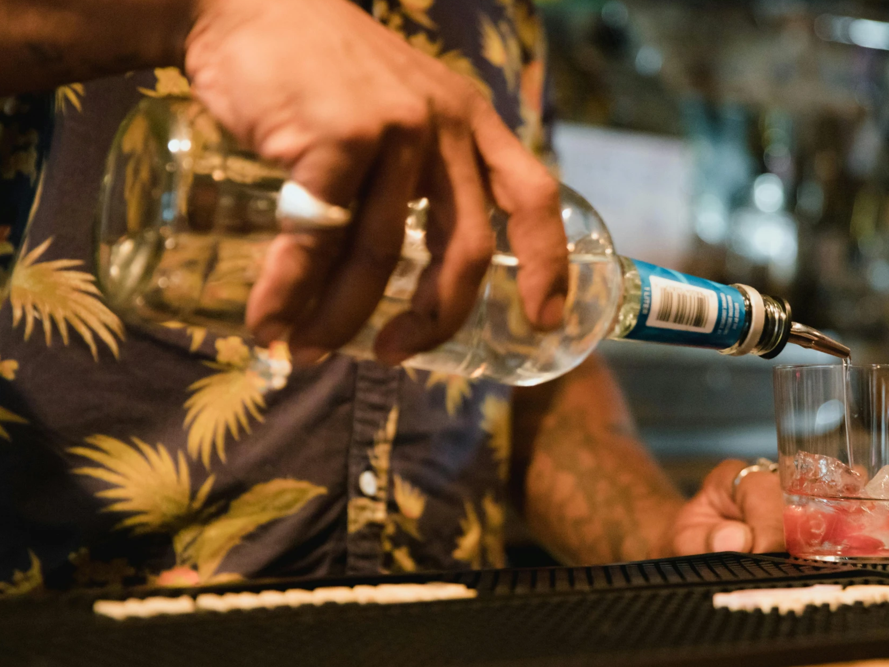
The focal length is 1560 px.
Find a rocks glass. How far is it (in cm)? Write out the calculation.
Position in the image: (863, 461)
Edges: (860, 365), (867, 559)
Apparent size = sqrt((867 - 860)^2 + (559 - 365)^2) = 194 px
True size: about 9.3 cm
Depth = focal length * true size / apparent size = 1560 * 9.3 / 194 = 74.8 cm
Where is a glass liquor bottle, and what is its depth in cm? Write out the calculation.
Position in the image: (232, 219)
Edges: (101, 204), (846, 355)
Apparent size = sqrt((846 - 101)^2 + (355 - 204)^2) = 760 px
True size: about 32.1 cm
Depth = focal length * true size / apparent size = 1560 * 32.1 / 760 = 65.9 cm
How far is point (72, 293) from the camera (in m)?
0.870
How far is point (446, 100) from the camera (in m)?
0.610
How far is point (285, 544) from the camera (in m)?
0.911
